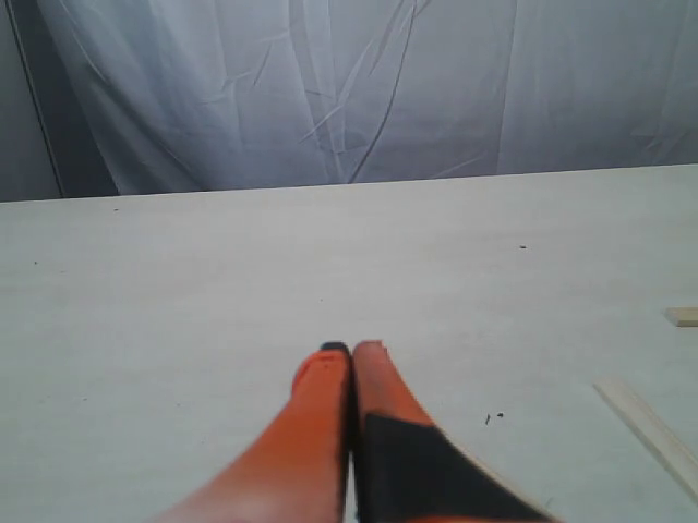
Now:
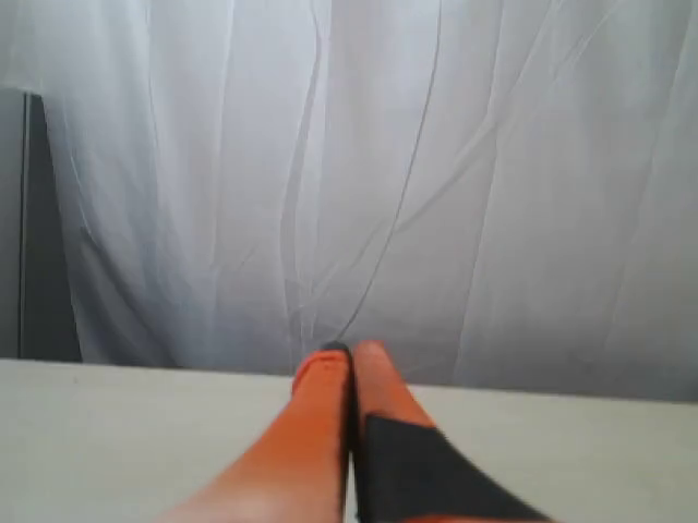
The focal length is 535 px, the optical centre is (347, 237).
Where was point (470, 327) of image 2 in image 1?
[511, 115]
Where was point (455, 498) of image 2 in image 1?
on the gripper
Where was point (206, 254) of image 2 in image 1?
[217, 70]
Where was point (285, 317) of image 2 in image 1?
[312, 131]
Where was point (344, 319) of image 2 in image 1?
[374, 125]
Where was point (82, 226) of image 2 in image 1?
[83, 59]
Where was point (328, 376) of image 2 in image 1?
on the gripper
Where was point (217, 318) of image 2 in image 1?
[243, 141]
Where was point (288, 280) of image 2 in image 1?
[309, 89]
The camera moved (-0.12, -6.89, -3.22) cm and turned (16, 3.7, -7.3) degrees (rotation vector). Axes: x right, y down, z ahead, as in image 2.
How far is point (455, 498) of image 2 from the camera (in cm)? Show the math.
Same point in image 1: it moves with the camera, so can't triangulate
Depth by eye ≈ 6.3 cm
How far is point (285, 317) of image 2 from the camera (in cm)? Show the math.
Same point in image 1: (312, 131)
Lens distortion: small
With the camera's turn undone = (312, 131) rotated by (-16, -3.7, 7.3) degrees = (282, 276)
Disparity in y = 276 − 317 = -41 px
Pixels from centre = 276 − 237 = 39 px
Depth = (focal length × move down − pixels from centre × move ahead) / disparity = (535 × (-6.89) − 39 × (-3.22)) / (-41) = (-3686.15 − (-125.58)) / (-41) = -3560.57 / (-41) = 86.8 cm
